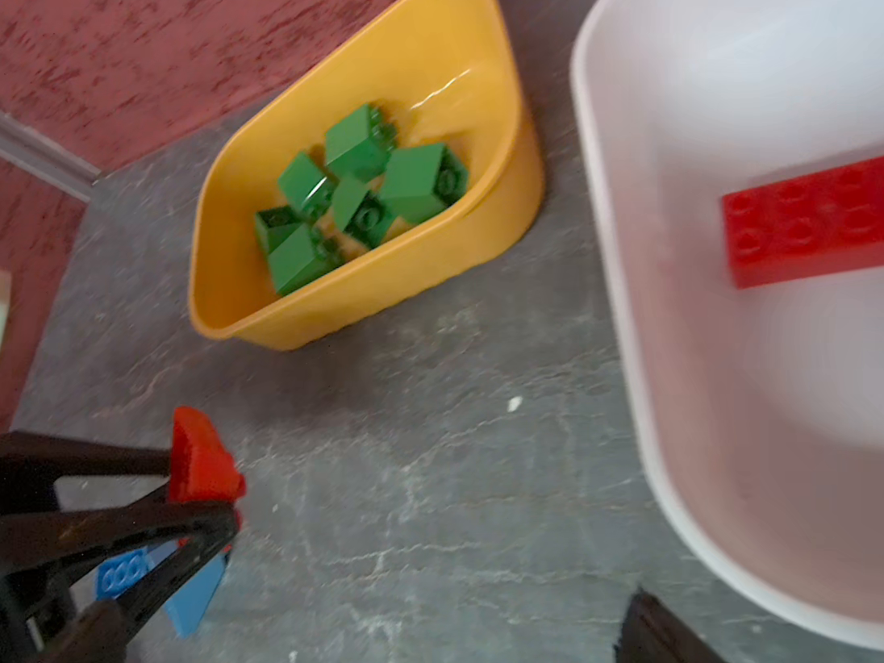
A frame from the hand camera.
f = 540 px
(1) Would a leftward move of the gripper carry it away from the red lego at pixel (x=869, y=213)? Return a boolean.
Solution: true
(2) So the gripper's too close to the red lego at pixel (x=869, y=213) — which way should it move in the image, up or down?
Solution: down
